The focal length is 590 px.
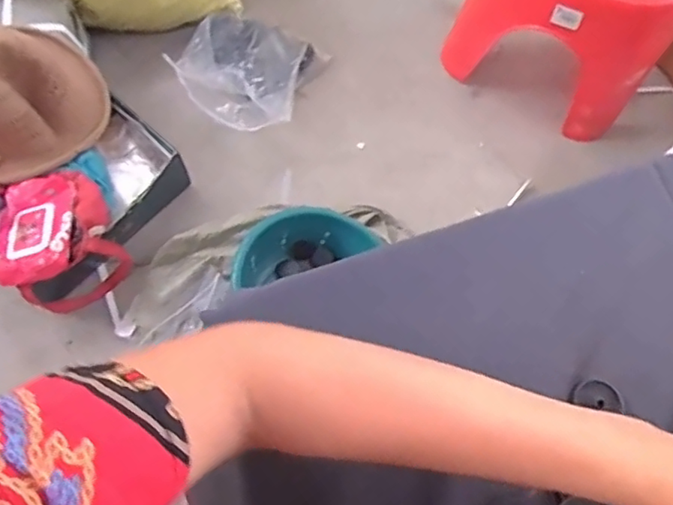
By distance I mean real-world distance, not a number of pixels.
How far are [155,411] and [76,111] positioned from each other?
2.414 ft

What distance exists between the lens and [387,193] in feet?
3.46

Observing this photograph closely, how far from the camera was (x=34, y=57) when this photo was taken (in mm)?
794

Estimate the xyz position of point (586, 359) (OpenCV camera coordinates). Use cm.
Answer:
(17.4, 7.5, 41.8)

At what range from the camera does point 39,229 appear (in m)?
0.82

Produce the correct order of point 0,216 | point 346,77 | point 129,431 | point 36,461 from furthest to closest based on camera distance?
point 346,77
point 0,216
point 129,431
point 36,461

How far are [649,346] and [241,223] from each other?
608 mm

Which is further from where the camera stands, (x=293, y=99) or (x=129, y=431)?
(x=293, y=99)

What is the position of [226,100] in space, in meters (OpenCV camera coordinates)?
(-0.189, -0.261, 0.993)

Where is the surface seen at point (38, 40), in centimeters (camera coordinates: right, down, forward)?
(-41.9, -29.9, 80.3)

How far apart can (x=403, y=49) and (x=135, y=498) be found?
0.96 meters

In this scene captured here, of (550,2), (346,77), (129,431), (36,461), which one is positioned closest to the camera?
(36,461)

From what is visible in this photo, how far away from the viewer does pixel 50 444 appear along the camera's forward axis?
229mm

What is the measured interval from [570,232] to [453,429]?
0.22 m

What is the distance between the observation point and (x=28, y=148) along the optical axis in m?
0.84

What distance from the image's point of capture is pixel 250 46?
103.0 centimetres

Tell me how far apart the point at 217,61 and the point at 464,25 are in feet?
1.43

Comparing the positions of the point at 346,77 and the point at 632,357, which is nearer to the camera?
the point at 632,357

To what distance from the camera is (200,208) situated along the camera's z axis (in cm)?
101.0

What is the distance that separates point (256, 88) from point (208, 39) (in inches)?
4.85

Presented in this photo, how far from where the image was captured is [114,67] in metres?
1.10

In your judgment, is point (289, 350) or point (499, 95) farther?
point (499, 95)

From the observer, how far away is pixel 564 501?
375mm
